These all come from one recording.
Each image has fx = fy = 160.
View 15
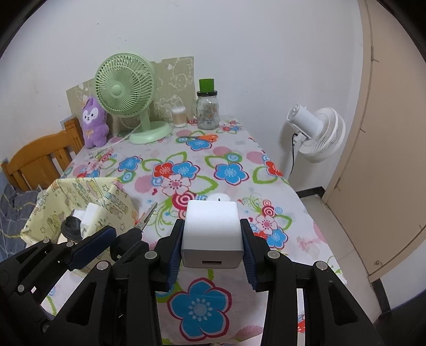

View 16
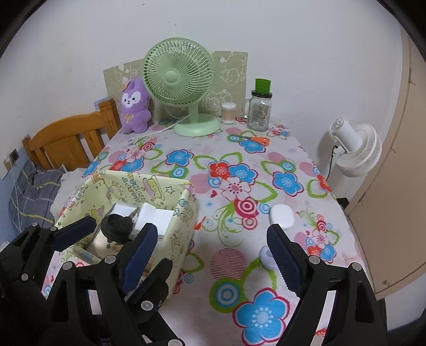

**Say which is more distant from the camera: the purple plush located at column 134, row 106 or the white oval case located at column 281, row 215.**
purple plush

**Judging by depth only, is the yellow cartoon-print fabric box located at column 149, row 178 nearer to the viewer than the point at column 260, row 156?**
Yep

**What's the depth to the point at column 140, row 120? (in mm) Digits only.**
542

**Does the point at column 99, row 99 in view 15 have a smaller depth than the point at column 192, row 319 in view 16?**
Nope

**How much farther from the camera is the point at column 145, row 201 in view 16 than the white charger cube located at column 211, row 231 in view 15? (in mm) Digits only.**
173

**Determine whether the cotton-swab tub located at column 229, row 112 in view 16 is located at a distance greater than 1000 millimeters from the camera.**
Nope

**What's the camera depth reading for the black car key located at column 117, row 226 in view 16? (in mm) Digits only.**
230

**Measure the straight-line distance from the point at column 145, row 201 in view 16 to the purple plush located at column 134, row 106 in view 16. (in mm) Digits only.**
427

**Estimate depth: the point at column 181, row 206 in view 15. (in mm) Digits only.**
311

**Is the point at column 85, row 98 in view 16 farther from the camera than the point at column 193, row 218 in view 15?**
Yep

